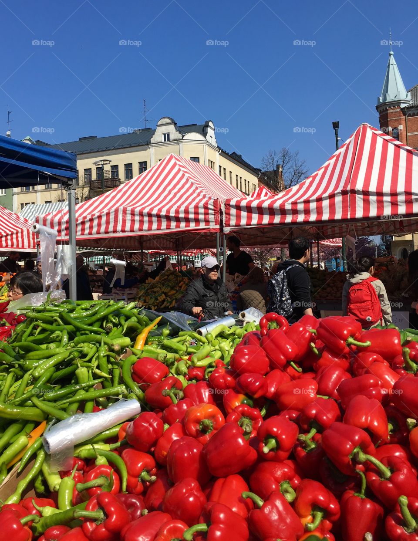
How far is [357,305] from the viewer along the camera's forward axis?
5.21m

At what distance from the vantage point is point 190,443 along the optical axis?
6.42ft

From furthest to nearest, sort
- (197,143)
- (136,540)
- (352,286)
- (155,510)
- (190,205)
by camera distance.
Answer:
(197,143), (190,205), (352,286), (155,510), (136,540)

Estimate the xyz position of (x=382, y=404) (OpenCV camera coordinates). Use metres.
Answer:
(0.86, 0.66, 2.02)

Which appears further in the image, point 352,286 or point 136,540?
point 352,286

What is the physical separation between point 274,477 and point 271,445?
13 centimetres

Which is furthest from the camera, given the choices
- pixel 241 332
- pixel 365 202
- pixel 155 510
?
pixel 365 202

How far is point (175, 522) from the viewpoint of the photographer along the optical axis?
164 cm

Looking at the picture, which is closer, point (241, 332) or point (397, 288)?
point (241, 332)

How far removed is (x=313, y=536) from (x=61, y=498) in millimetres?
1278

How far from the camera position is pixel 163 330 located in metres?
3.83

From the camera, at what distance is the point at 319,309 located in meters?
8.88

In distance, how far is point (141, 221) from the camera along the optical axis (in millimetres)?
8359

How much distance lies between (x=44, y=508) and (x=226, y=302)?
4652 millimetres

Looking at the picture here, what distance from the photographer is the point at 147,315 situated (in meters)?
4.13

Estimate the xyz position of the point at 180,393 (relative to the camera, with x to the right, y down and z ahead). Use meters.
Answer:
(-0.17, 0.75, 2.49)

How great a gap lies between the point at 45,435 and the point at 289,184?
2855 cm

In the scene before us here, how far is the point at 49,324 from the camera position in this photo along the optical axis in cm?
372

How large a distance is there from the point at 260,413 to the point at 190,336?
5.42 feet

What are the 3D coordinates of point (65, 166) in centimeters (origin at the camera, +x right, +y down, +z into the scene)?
(-226, -164, 643)

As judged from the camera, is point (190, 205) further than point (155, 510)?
Yes

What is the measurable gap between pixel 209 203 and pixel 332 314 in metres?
3.63

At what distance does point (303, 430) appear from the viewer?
6.58 feet
